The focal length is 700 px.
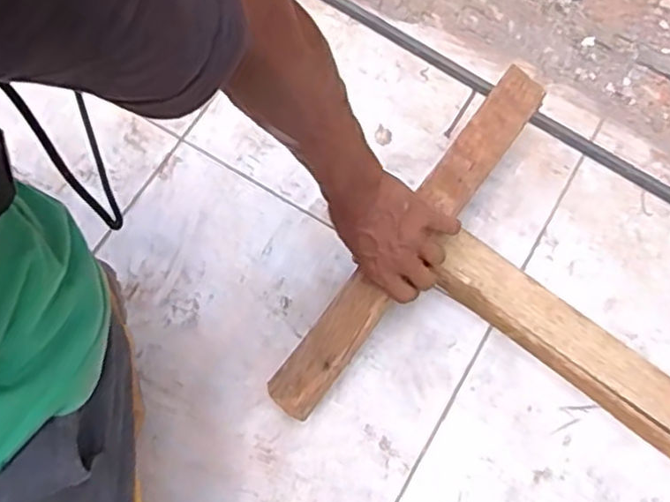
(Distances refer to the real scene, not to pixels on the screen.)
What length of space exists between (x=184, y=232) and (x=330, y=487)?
1.000ft

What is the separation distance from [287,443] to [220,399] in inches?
3.16

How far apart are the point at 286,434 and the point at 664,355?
405 mm

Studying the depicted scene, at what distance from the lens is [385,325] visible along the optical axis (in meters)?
0.74

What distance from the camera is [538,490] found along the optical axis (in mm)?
697

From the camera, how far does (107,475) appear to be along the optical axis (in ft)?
1.53

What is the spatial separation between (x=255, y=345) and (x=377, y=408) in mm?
140

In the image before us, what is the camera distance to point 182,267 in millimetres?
749

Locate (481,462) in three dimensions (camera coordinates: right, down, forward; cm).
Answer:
(14.6, 21.1, 70.2)

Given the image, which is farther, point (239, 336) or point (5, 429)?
point (239, 336)

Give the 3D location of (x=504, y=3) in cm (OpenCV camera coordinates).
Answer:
(21.3, -31.2, 88.3)

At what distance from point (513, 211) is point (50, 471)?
55.6 cm

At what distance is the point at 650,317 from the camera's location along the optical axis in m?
0.76

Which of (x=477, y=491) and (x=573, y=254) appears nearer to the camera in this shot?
(x=477, y=491)

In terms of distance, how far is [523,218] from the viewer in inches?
30.94

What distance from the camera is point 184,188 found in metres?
0.78

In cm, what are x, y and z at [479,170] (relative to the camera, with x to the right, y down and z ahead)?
(13.8, -7.7, 67.2)

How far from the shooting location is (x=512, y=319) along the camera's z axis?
71.4 centimetres

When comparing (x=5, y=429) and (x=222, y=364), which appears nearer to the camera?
(x=5, y=429)

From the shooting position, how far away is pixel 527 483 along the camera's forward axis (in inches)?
27.47

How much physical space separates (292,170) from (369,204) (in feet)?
0.78

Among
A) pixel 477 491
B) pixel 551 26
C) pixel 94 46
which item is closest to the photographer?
pixel 94 46

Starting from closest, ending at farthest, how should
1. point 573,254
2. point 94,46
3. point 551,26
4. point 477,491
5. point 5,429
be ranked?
point 94,46, point 5,429, point 477,491, point 573,254, point 551,26
